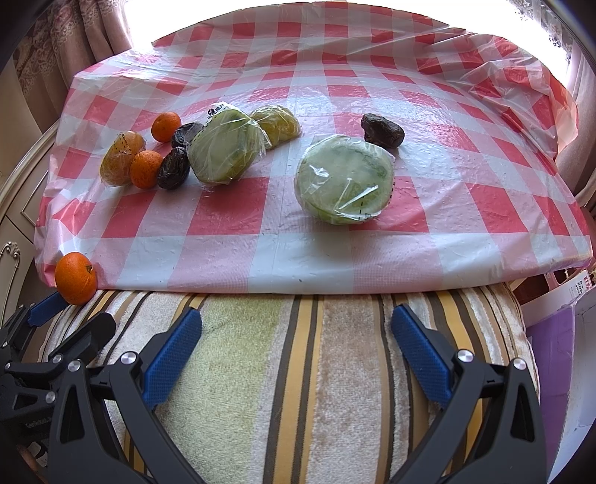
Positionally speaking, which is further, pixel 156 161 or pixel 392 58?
pixel 392 58

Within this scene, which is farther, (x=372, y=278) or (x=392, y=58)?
(x=392, y=58)

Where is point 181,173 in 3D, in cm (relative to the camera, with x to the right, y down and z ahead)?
(-9.7, -6.0, 16.8)

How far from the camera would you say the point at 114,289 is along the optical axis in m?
0.14

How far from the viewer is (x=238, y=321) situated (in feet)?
0.37

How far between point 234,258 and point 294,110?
0.20m

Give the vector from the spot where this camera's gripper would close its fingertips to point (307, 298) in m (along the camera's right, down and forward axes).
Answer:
(0.005, -0.008, -0.007)

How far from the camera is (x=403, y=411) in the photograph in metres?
0.07

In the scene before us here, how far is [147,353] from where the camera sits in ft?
0.22

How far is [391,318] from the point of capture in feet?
0.34

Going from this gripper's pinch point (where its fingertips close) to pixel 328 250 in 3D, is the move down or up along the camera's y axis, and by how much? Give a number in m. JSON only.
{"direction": "up", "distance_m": 0.034}

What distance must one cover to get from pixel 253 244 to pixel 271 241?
1.2 cm

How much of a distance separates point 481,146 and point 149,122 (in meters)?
0.50

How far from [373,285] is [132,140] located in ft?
0.82

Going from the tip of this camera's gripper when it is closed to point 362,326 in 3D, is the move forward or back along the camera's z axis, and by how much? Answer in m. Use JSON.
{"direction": "back", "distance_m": 0.025}

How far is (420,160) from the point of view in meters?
0.17

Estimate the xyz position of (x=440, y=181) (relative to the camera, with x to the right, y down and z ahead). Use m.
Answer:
(0.119, -0.053, 0.160)

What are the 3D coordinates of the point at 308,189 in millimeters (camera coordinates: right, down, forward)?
(6, -30, 123)

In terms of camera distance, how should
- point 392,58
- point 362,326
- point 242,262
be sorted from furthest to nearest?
point 392,58
point 242,262
point 362,326

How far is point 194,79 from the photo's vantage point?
361 millimetres

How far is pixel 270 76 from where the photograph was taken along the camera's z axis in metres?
0.34

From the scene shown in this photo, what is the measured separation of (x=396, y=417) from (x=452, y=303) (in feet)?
0.25

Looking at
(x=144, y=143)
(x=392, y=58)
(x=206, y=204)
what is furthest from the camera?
(x=392, y=58)

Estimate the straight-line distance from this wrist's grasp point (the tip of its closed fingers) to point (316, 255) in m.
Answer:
0.03

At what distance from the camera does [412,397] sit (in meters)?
0.07

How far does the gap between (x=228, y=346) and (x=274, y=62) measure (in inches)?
20.99

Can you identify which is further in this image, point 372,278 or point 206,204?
point 206,204
